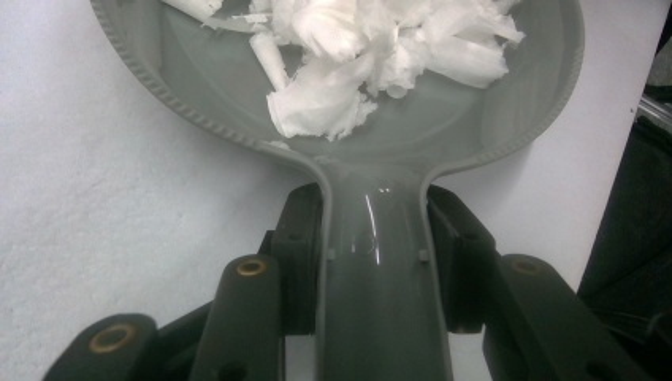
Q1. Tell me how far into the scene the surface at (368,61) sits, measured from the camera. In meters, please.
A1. about 0.118 m

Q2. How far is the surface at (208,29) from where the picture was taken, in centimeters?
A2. about 12.4 cm

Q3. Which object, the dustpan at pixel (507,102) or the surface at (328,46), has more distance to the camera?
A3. the dustpan at pixel (507,102)

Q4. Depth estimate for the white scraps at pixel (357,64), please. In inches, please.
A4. about 4.6 in

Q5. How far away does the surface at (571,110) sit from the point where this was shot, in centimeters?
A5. about 16.5 cm

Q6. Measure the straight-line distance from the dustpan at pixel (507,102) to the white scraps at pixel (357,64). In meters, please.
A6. about 0.061 m

